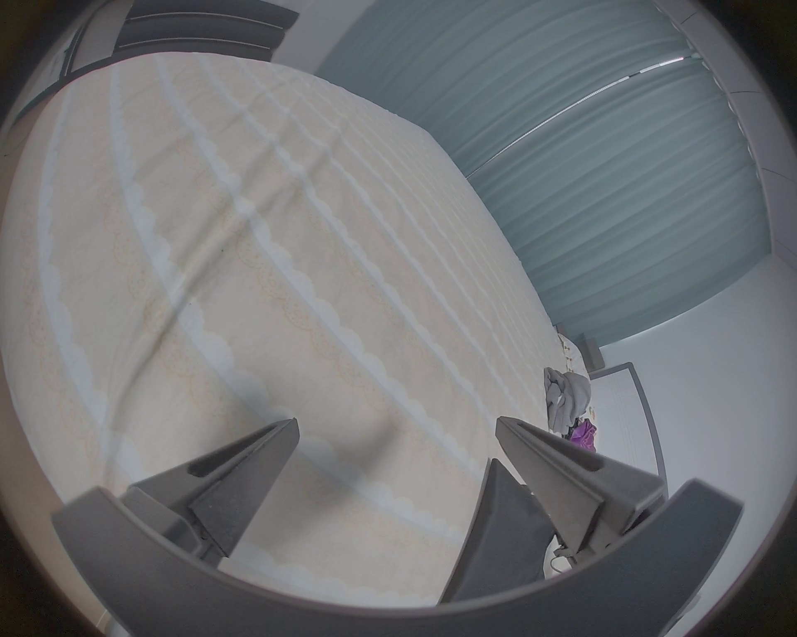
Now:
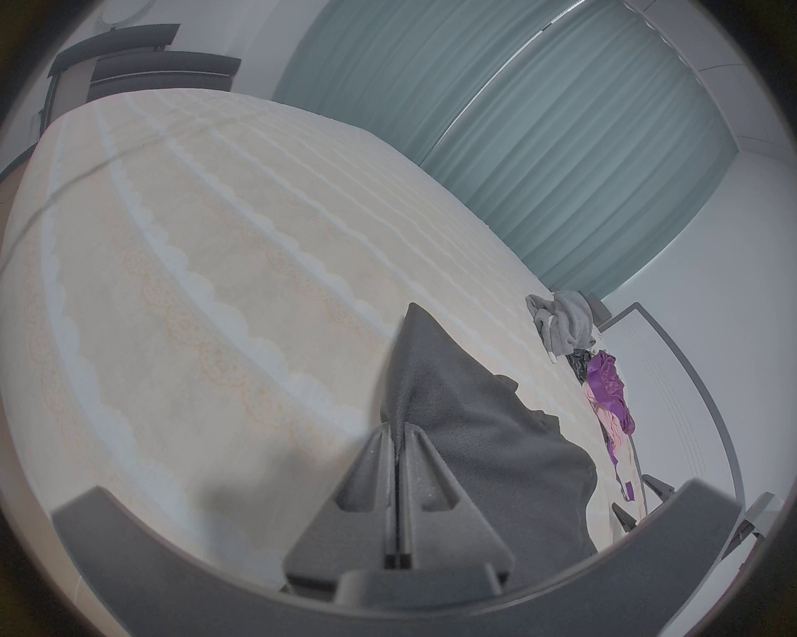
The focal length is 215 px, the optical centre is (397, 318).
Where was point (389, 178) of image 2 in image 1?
[465, 242]
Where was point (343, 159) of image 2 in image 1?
[433, 223]
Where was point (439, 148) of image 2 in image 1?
[491, 165]
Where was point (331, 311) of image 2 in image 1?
[461, 479]
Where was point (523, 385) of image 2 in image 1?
hidden
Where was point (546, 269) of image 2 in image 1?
[558, 307]
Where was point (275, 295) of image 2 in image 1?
[440, 486]
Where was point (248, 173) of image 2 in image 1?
[382, 313]
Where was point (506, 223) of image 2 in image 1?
[534, 256]
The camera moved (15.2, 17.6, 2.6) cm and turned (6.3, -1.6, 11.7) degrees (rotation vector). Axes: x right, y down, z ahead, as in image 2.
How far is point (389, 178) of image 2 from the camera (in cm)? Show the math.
Match in image 1: (465, 242)
Lens distortion: too large to triangulate
Estimated depth: about 45.3 cm
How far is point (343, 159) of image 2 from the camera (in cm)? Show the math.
Match in image 1: (433, 223)
Lens distortion: too large to triangulate
Estimated depth: about 36.4 cm
